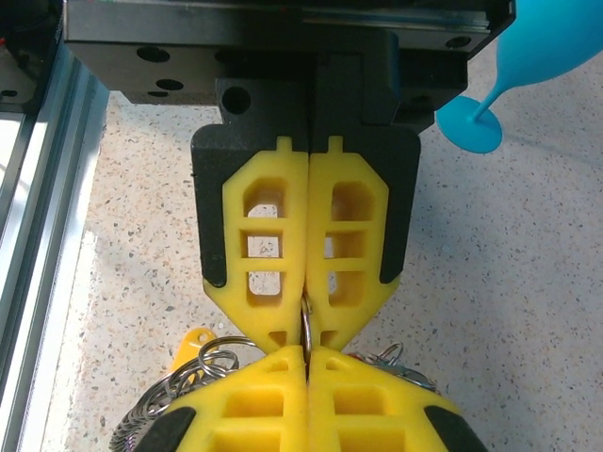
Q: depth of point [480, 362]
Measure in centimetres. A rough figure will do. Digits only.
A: 27
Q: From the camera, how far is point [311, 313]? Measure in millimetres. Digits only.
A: 96
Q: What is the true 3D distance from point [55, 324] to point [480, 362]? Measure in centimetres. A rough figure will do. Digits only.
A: 30
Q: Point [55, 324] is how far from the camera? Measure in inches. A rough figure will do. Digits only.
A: 9
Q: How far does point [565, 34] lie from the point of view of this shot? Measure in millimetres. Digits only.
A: 250
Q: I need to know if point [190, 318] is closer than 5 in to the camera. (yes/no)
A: No.
